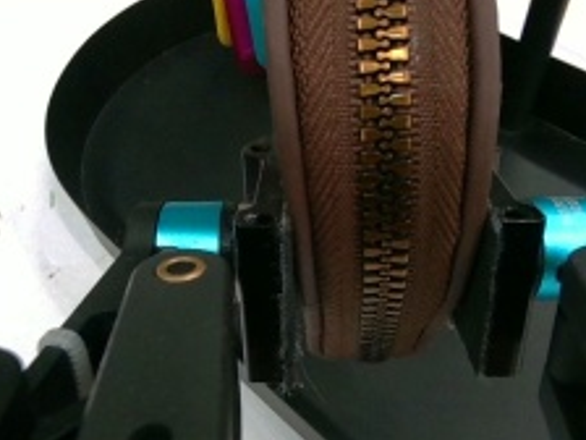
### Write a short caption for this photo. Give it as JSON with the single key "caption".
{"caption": "A gripper holding a brown zippered pouch above a black tray"}

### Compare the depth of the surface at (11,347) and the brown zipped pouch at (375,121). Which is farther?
The surface at (11,347).

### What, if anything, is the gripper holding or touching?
The gripper is holding a brown pouch with a metal zipper between its fingers.

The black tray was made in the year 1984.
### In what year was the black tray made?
The black tray was made in 1984.

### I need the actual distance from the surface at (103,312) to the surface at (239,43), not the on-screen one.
Approx. 0.169 metres.

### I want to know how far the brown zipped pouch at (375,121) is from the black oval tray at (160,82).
Approx. 0.196 metres.

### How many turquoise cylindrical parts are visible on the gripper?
There are two turquoise cylindrical parts visible on the gripper.

